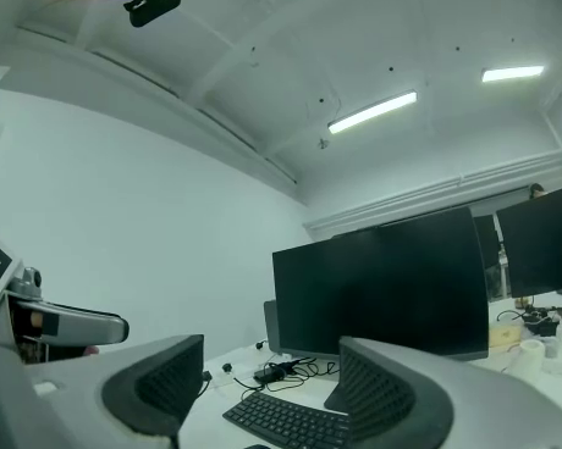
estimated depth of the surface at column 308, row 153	3.722 metres
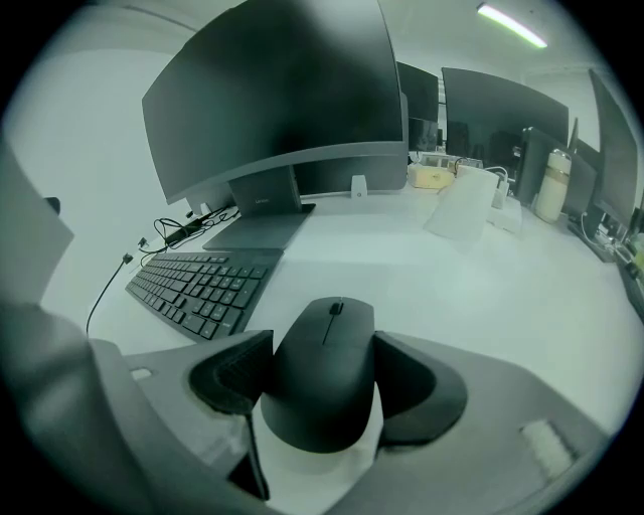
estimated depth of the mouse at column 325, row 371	0.078 metres
